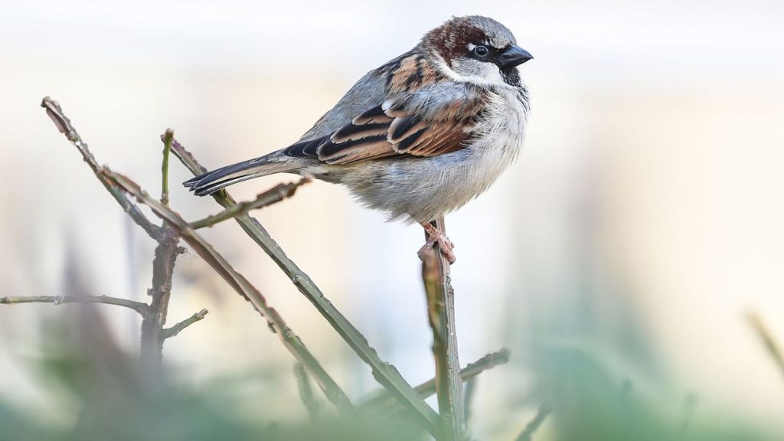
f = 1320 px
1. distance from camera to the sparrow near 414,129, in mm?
487 mm.
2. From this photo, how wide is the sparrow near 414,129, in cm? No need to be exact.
8 cm.
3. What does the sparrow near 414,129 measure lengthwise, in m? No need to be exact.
0.13 m.
